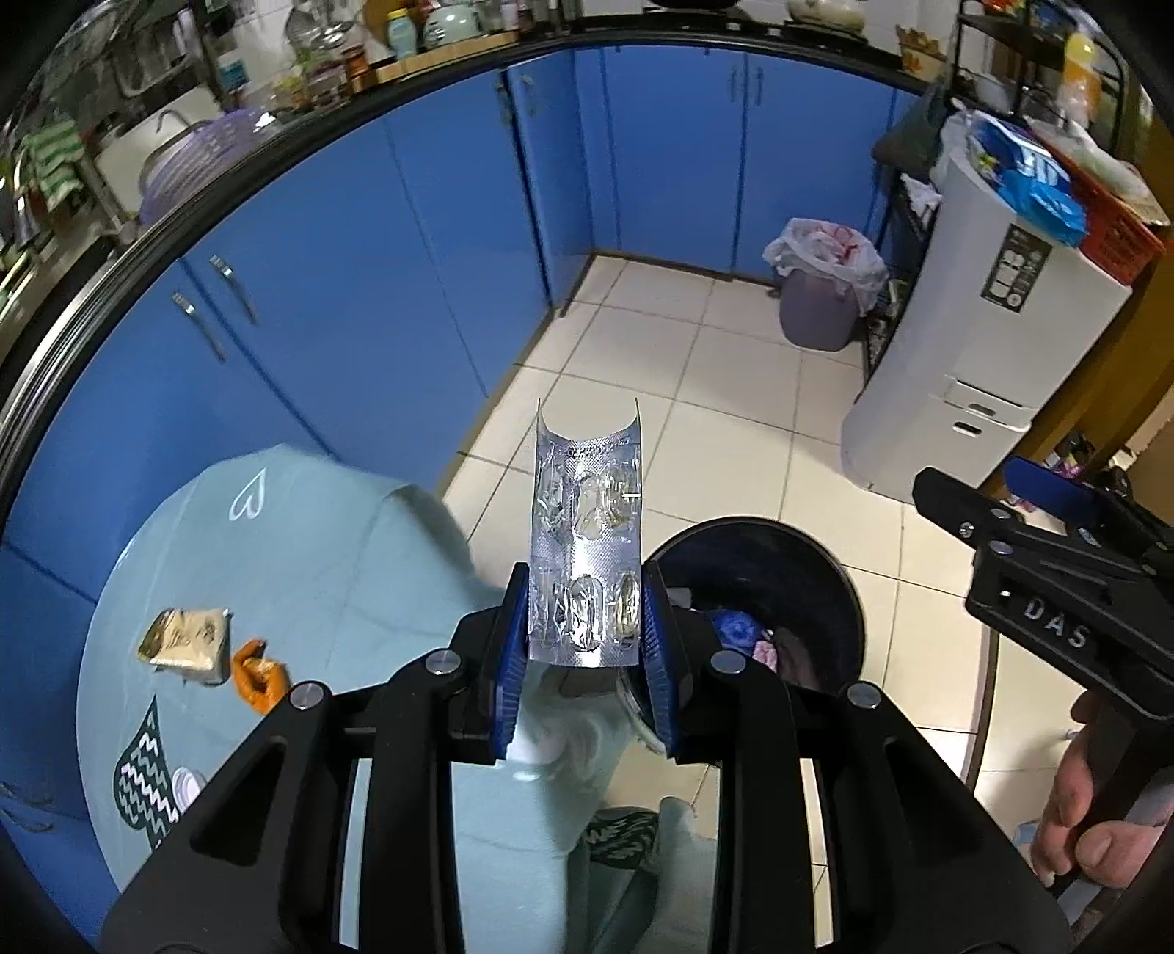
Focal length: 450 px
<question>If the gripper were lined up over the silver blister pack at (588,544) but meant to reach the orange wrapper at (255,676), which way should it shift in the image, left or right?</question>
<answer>Left</answer>
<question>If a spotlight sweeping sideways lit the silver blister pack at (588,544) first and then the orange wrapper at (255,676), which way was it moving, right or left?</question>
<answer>Left</answer>
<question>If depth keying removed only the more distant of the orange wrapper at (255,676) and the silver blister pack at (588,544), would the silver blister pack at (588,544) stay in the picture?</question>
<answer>Yes</answer>
